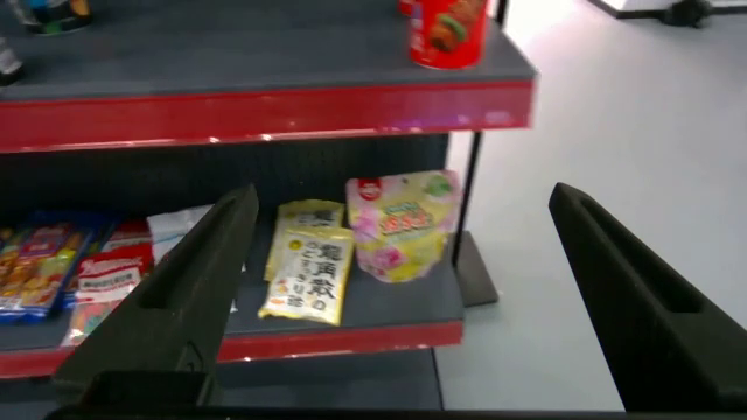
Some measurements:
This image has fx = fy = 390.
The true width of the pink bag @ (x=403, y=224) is 16.9 cm.
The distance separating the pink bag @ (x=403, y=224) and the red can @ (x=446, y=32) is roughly 35.0 cm.
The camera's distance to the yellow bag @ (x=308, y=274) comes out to 68.2 cm.
